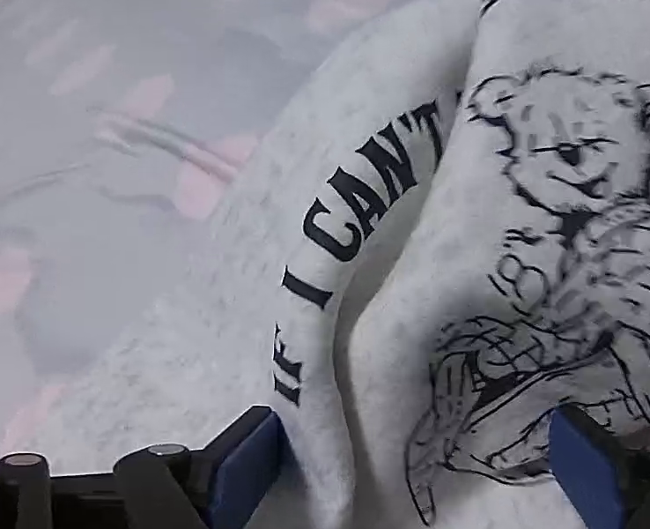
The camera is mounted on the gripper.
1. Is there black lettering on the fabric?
Yes, there is.
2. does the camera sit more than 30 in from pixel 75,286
Nope.
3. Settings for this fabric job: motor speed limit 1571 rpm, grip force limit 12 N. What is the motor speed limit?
The motor speed limit is 1571 rpm.
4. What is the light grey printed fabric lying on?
A grey and pink patterned cloth
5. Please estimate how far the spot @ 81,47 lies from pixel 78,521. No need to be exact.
24 in.
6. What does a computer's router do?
Forwards data between networks
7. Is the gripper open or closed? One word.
Open
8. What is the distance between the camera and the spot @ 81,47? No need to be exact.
24 in.
